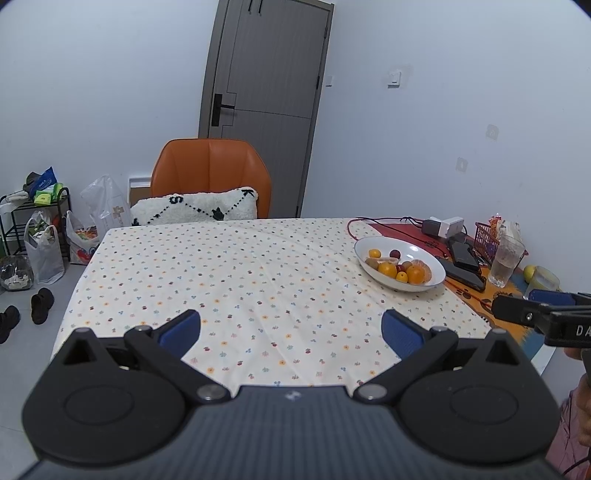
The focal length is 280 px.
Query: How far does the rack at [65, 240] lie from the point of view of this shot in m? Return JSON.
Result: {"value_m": 1.448}
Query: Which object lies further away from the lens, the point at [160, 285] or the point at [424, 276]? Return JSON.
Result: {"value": "point at [424, 276]"}
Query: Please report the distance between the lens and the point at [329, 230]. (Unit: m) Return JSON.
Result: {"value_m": 0.723}
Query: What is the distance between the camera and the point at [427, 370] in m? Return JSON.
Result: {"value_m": 0.069}
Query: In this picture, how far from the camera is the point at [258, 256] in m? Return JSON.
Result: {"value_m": 0.546}
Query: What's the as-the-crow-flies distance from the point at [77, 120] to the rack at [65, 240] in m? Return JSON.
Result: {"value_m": 0.853}
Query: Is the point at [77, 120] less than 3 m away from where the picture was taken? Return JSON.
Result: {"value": true}
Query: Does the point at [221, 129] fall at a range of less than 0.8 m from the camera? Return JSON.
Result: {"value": false}
